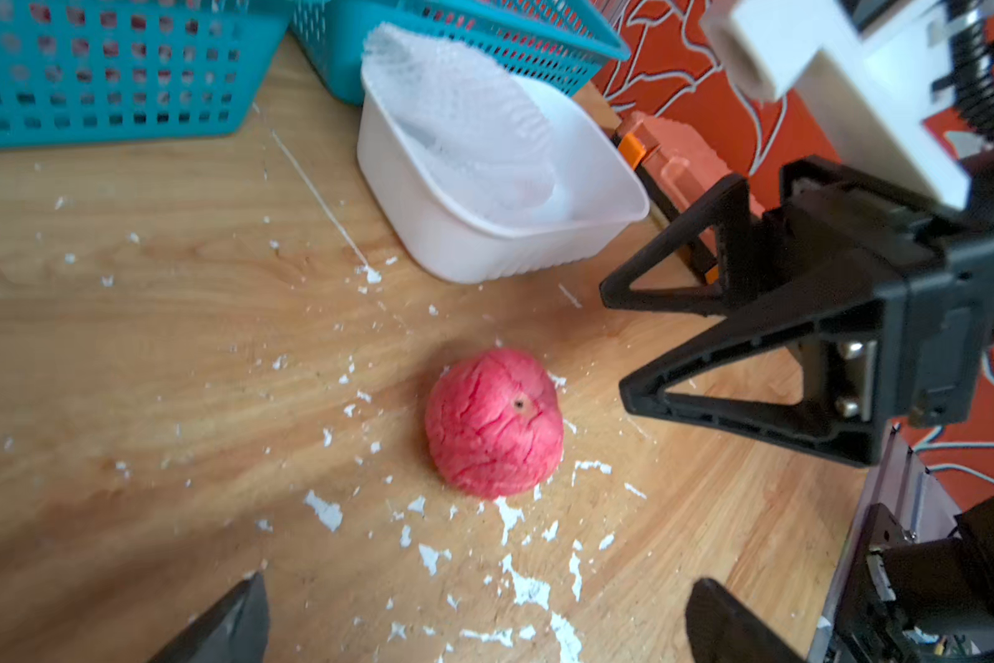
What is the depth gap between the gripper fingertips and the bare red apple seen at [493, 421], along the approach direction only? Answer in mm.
approx. 93 mm
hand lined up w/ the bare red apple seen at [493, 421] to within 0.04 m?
yes
